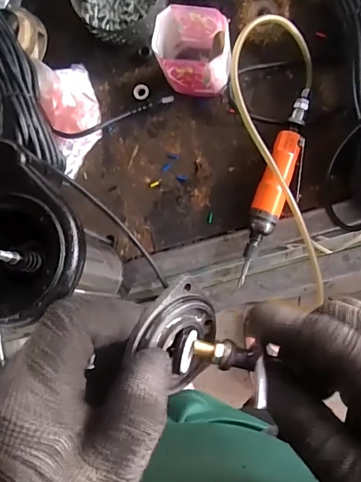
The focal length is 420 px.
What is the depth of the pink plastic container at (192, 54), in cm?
56.7
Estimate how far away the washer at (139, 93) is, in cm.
61.8
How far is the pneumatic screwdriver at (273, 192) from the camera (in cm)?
57.3
